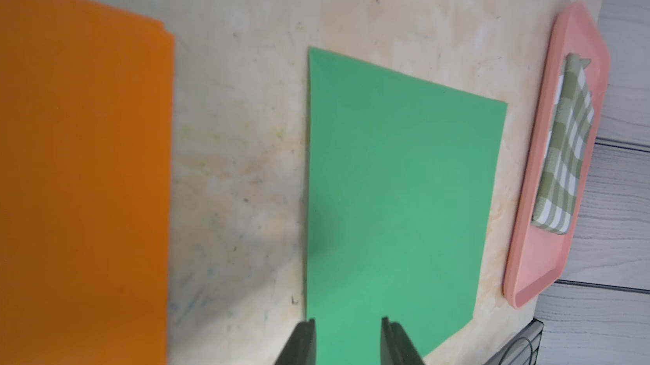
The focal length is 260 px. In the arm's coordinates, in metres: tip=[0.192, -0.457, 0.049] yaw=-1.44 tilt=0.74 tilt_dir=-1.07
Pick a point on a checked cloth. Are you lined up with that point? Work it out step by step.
Checked cloth: pixel (565, 149)
Going straight down, the gripper lands at: (295, 286)
Offset right in the picture ≈ 0.311 m
Offset up in the picture ≈ 0.037 m
Picture right, in the arm's axes = (cos(yaw), sin(yaw)) = (cos(-1.44), sin(-1.44)) = (0.130, -0.991)
Picture up, in the arm's axes = (-sin(yaw), cos(yaw)) = (0.991, 0.130)
Move = offset right * picture right + offset up * picture up = 0.311 * (0.130, -0.991) + 0.037 * (0.991, 0.130) = (0.077, -0.303) m
Target = tip + move = (0.192, -0.457) + (0.077, -0.303) = (0.269, -0.760) m
Length of the move = sqrt(0.077^2 + (-0.303)^2) = 0.313 m
Lined up (within 0.02 m)? 0.313 >= 0.02, so no
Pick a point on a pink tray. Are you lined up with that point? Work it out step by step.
Pink tray: pixel (541, 258)
Going straight down, the gripper lands at: (295, 286)
Offset right in the picture ≈ 0.347 m
Offset up in the picture ≈ -0.100 m (as if seen from straight overhead; perspective puts the point's pixel above the landing spot)
Picture right, in the arm's axes = (cos(yaw), sin(yaw)) = (cos(-1.44), sin(-1.44)) = (0.130, -0.991)
Picture up, in the arm's axes = (-sin(yaw), cos(yaw)) = (0.991, 0.130)
Move = offset right * picture right + offset up * picture up = 0.347 * (0.130, -0.991) + (-0.100) * (0.991, 0.130) = (-0.054, -0.357) m
Target = tip + move = (0.192, -0.457) + (-0.054, -0.357) = (0.138, -0.814) m
Length of the move = sqrt((-0.054)^2 + (-0.357)^2) = 0.361 m
Lined up (within 0.02 m)? 0.361 >= 0.02, so no
